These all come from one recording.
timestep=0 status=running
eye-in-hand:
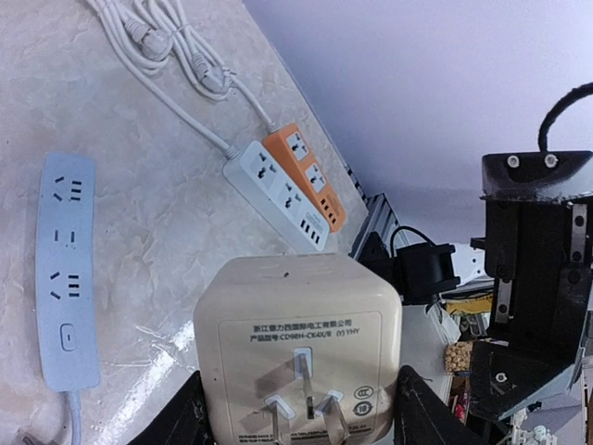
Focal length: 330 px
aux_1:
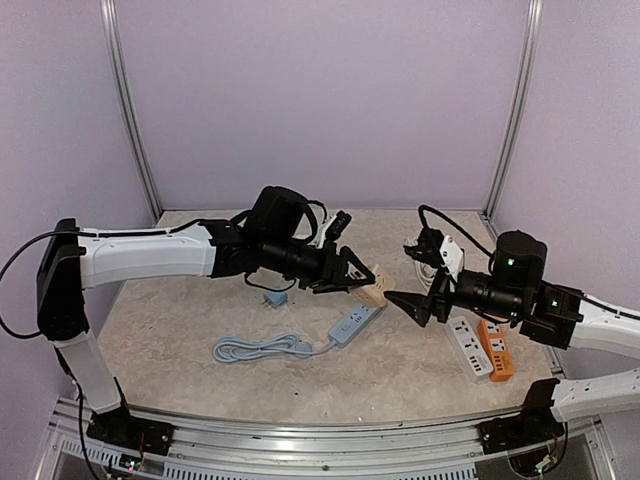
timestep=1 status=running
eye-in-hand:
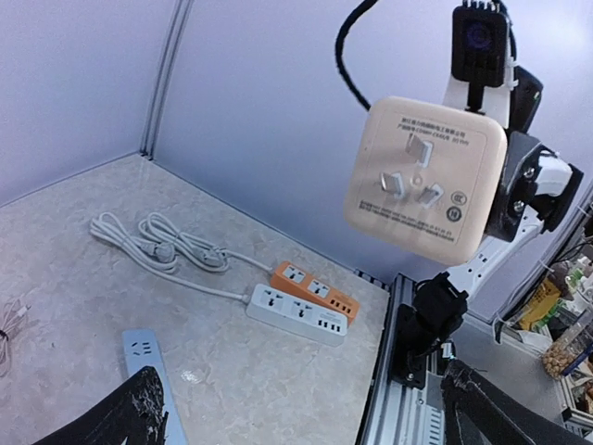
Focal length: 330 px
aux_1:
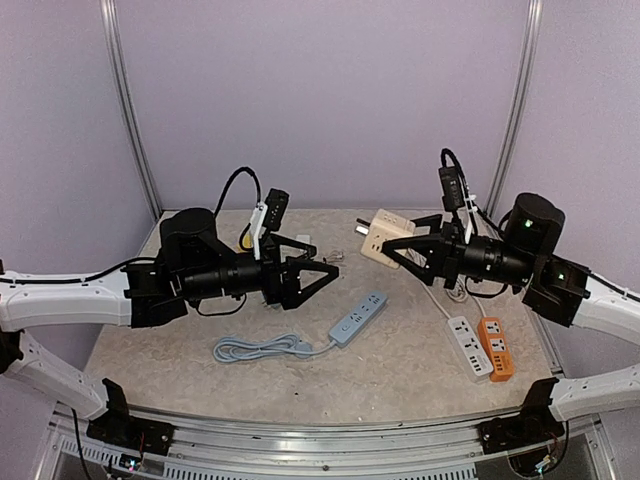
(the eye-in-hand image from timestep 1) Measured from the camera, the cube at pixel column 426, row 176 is eleven centimetres away.
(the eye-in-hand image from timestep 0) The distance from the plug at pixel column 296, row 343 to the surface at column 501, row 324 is fifteen centimetres.
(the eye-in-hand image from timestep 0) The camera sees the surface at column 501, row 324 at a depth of sixteen centimetres.
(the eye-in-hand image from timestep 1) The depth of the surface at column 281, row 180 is seventy-five centimetres.
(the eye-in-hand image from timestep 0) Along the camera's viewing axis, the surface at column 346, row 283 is eight centimetres out.
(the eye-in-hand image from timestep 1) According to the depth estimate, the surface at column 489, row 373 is fifty-five centimetres from the camera.
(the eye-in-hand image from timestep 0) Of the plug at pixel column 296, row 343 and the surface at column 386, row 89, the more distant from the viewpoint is the surface at column 386, row 89.
